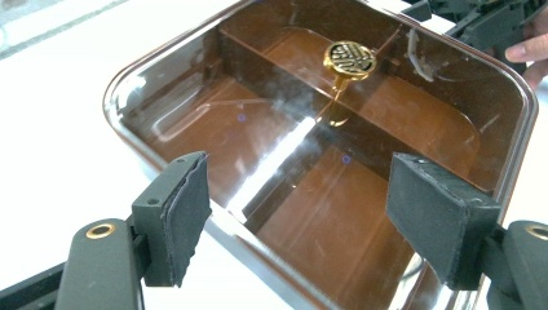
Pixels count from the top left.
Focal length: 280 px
The point at pixel (310, 155) and the spot at pixel (185, 39): distance? I need it in centimeters. Answer in JSON.
=> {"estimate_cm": 14.3}
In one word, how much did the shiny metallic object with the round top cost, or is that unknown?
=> Unknown
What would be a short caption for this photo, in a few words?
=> Gripper over a brown divided tray
If I'm looking through this camera, how far away is the point at pixel (310, 155)? I need it in centimeters. Answer in JSON.
=> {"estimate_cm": 24.6}
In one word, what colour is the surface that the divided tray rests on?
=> White
Which one's nearer, the spot at pixel (317, 40) or the spot at pixel (487, 31)? Answer in JSON.
=> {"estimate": "spot at pixel (487, 31)"}
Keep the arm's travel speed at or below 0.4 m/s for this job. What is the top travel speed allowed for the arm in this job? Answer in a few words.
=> 0.4 m/s
Which is nearer in depth, the spot at pixel (304, 88) or the spot at pixel (85, 72)? Answer in JSON.
=> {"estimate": "spot at pixel (304, 88)"}
